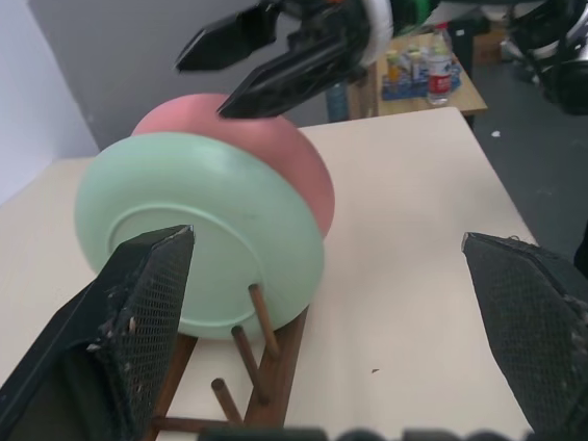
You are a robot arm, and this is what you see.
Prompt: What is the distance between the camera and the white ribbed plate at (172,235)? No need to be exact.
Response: no white ribbed plate visible

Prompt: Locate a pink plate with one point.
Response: (297,161)

